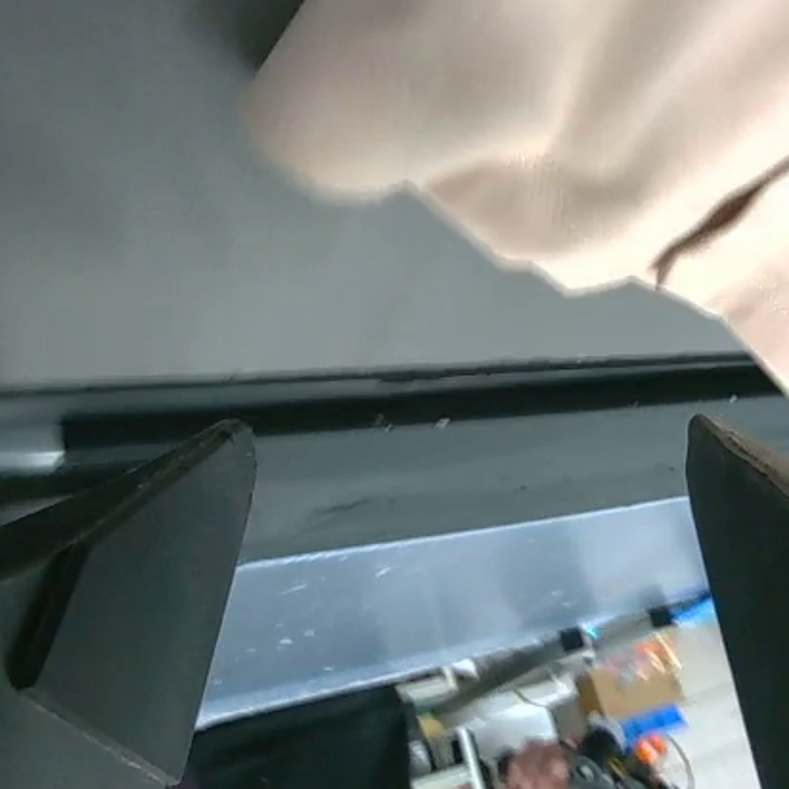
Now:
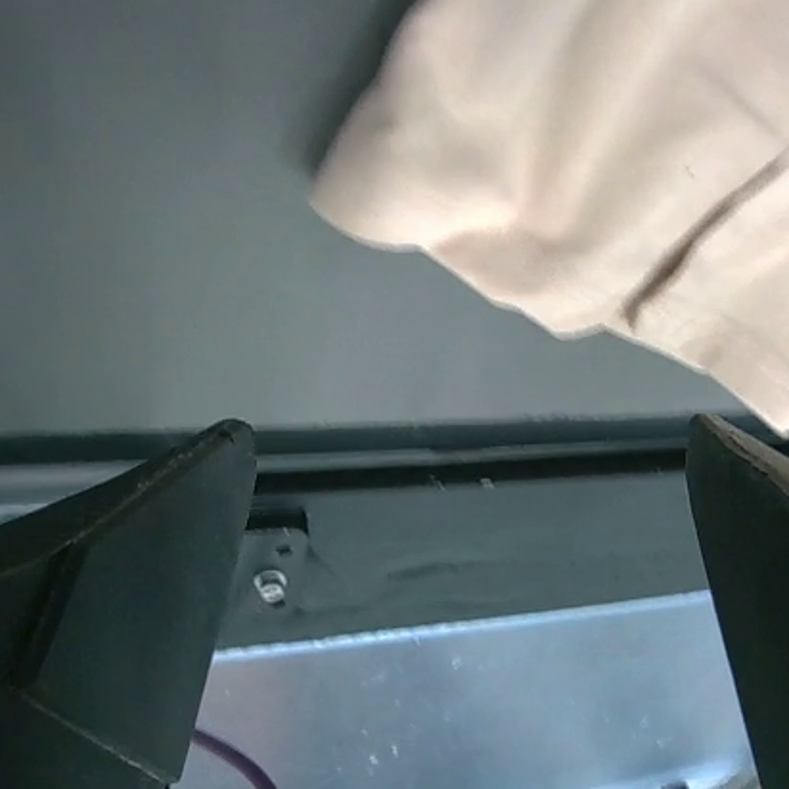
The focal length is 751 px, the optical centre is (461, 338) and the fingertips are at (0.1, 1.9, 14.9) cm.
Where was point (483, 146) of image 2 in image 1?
[524, 48]
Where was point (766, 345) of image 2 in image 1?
out of view
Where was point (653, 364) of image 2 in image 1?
[660, 306]
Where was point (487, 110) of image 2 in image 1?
out of view
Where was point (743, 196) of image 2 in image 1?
out of view
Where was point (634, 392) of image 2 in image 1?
[627, 333]
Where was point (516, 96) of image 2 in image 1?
out of view
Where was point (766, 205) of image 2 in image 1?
out of view
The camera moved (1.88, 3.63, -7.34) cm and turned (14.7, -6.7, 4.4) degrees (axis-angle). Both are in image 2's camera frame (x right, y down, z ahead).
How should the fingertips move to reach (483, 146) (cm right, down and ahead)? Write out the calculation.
Match in image 1: (524, 48)
Lens distortion: small
Without the rotation = (524, 48) rotated by (-14.7, 6.7, -4.4) degrees = (593, 244)
Parallax in x = 593 - 483 = 110 px
Pixels from centre = 593 - 461 = 132 px
Depth = (focal length * move right - pixels from centre * move ahead) / parallax = (751 * 1.88 - 132 * (-7.34)) / 110 = (1411.88 - (-968.88)) / 110 = 2380.76 / 110 = 21.6 cm
Right of the camera = (x - centre x) * depth / focal length = (483 - 461) * 21.6 / 751 = 0.6 cm
Down from the camera = (y - centre y) * depth / focal length = (146 - 338) * 21.6 / 751 = -5.5 cm
Offset = (right, down, depth) - fingertips = (0.6, -5.5, 21.6) - (0.1, 1.9, 14.9) = (0.5, -7.4, 6.7) cm
Between the fingers? no
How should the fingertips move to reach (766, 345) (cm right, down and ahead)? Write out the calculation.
Match in image 1: out of view, so can't triangulate
Depth by eye ≈ 29.3 cm
Right of the camera = (x - centre x) * depth / focal length = (766 - 461) * 29.3 / 751 = 11.9 cm
Down from the camera = (y - centre y) * depth / focal length = (345 - 338) * 29.3 / 751 = 0.3 cm
Offset = (right, down, depth) - fingertips = (11.9, 0.3, 29.3) - (0.1, 1.9, 14.9) = (11.8, -1.6, 14.4) cm
Between the fingers? no
